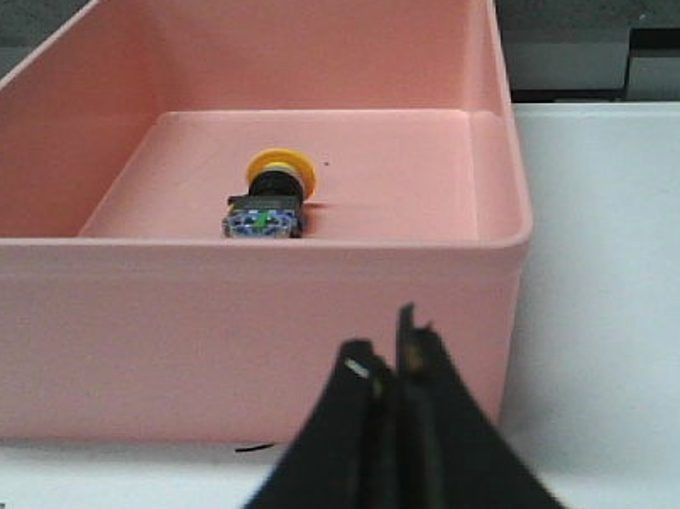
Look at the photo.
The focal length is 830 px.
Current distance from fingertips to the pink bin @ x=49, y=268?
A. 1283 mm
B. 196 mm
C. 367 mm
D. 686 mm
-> B
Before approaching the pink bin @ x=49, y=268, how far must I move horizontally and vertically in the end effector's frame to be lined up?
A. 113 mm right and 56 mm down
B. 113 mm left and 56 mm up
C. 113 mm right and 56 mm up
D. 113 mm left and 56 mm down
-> D
